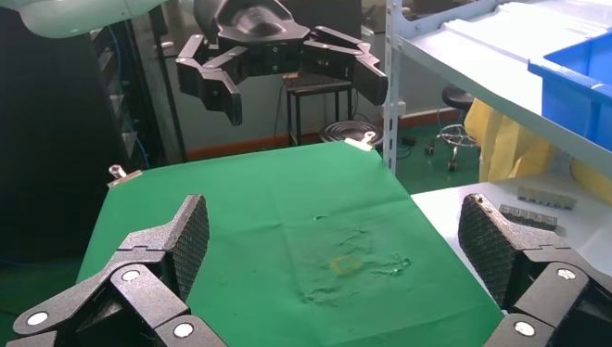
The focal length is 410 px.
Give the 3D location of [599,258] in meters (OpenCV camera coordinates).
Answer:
(0.552, 0.159, 0.740)

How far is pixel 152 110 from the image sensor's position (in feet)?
7.533

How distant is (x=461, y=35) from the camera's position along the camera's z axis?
681mm

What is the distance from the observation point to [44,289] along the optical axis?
6.160 ft

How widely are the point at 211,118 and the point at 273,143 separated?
0.419m

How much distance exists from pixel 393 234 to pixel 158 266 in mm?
605

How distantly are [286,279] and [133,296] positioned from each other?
535 millimetres

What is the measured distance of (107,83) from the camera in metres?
1.763

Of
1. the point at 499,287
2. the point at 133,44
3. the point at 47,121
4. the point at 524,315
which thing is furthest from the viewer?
the point at 133,44

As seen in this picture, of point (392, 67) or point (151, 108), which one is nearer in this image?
point (392, 67)

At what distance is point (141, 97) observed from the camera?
7.364ft

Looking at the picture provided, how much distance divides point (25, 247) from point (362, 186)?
185.0 cm

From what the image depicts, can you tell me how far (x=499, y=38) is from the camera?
2.066 ft

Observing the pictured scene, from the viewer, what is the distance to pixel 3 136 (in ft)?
5.423

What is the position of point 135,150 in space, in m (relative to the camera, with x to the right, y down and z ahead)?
(-0.942, -0.125, 2.255)

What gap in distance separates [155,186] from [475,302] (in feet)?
2.148

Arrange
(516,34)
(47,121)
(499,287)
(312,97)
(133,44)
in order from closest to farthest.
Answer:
(499,287)
(516,34)
(47,121)
(133,44)
(312,97)

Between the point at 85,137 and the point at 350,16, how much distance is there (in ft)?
4.699

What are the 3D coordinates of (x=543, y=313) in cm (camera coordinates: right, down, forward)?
(5.1, 3.0, 8.4)

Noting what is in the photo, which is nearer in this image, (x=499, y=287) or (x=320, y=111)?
(x=499, y=287)

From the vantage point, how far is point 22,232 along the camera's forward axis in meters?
1.876

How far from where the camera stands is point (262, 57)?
14.13 inches
